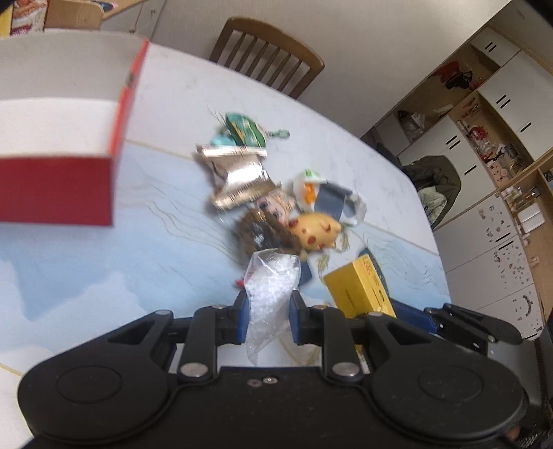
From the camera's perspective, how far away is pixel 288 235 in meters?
0.284

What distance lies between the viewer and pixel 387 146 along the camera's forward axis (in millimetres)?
2640

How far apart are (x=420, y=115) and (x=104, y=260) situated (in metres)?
3.119

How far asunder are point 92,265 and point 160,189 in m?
0.116

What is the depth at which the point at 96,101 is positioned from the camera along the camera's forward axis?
26.2 cm

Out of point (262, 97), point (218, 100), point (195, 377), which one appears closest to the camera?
point (195, 377)

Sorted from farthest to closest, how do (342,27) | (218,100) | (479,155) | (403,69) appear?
(479,155), (403,69), (342,27), (218,100)

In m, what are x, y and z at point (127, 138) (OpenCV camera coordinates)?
(-0.181, -0.122, 0.271)

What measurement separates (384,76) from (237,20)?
2.491ft

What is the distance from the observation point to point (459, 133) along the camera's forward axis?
5.878 ft

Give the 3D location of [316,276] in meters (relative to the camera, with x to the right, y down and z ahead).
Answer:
(0.058, 0.053, 0.330)

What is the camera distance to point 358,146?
605 millimetres

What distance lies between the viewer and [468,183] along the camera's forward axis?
1.684m

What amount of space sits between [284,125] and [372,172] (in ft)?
0.831

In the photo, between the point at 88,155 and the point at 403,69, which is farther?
the point at 403,69

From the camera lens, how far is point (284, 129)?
1.501 ft

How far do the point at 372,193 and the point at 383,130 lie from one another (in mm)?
2741

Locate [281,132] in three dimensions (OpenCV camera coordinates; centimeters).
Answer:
(1.8, -18.6, 43.8)

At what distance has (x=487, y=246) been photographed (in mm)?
1457

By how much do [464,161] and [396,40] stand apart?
146.4 centimetres

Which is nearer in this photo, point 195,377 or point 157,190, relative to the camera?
point 195,377

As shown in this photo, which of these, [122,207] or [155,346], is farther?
[122,207]

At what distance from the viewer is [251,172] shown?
0.974 feet
